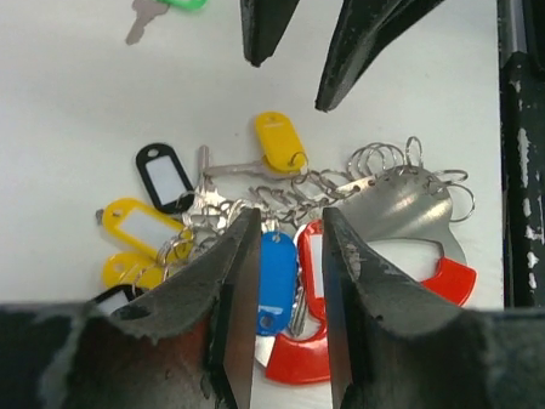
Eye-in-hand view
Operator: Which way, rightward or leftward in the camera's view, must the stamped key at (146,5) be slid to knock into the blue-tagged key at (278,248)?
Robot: rightward
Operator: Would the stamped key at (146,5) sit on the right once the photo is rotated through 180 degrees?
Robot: yes
